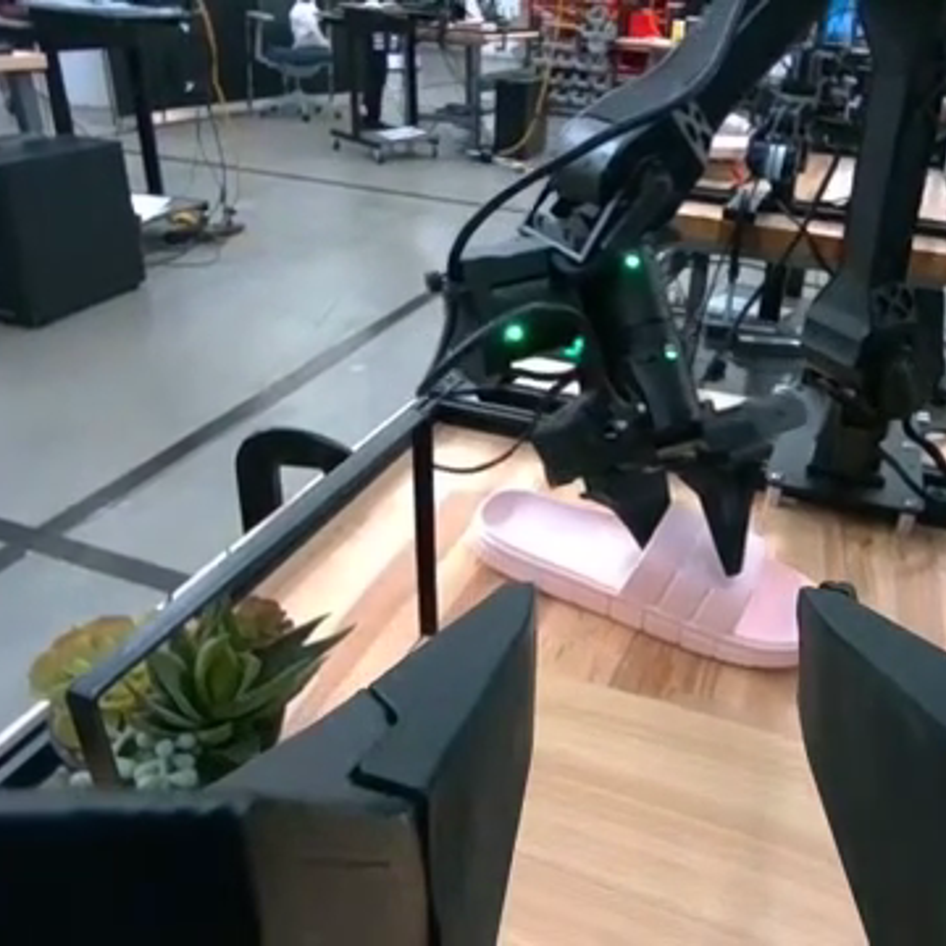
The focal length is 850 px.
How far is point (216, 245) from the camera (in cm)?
426.7
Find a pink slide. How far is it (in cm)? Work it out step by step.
Pixel: (558, 542)
Opposite edges: (623, 624), (665, 516)
Size in the image = sqrt((665 - 623)^2 + (624 - 516)^2) = 116 px
Actual size ≈ 7.5 cm
Distance from the camera = focal length * actual size / size in the image = 850 * 7.5 / 116 = 55.0 cm
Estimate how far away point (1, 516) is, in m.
2.161
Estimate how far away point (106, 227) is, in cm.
334.6
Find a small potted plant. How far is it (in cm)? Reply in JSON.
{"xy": [195, 708], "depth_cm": 36.0}
